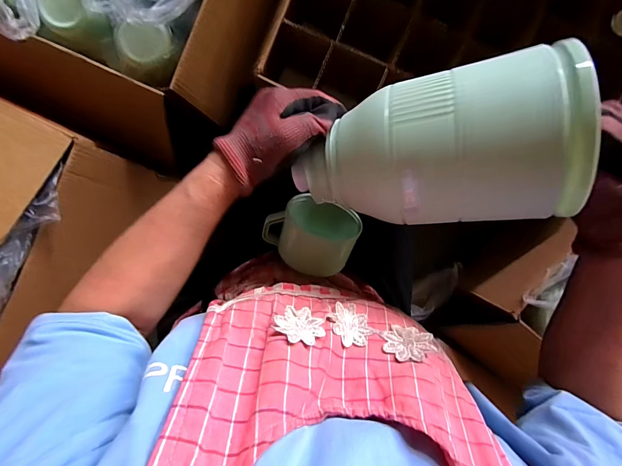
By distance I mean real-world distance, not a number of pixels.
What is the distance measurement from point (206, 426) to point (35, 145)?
0.58m

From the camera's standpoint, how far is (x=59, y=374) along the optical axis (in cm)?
21.8

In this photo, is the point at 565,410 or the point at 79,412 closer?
the point at 79,412

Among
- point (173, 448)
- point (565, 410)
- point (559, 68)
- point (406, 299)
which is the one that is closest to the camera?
point (173, 448)

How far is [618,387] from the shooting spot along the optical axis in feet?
0.93

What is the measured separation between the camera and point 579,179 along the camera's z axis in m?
0.22

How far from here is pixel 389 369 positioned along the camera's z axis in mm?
247

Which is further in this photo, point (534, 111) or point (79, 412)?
point (534, 111)

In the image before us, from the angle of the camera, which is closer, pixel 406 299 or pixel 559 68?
pixel 559 68

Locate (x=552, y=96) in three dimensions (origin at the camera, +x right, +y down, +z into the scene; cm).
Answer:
(15.5, -8.8, 21.1)

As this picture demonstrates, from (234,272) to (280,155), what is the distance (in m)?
0.17

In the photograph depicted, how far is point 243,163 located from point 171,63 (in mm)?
422

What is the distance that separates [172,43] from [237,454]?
2.102 feet

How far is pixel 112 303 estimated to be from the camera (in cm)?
27.7

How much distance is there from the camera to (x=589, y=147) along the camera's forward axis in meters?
0.21

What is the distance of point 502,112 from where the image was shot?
22.2 centimetres

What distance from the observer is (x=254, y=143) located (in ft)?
0.91

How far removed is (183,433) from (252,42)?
0.80m

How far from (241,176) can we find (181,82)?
1.280 feet

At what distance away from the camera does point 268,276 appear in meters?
0.38

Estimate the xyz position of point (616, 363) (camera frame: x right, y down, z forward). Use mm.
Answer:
(261, 112, 281)

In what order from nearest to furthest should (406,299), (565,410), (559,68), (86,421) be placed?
(86,421) → (559,68) → (565,410) → (406,299)

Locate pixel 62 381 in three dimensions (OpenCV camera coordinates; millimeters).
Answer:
(-161, 96, 213)
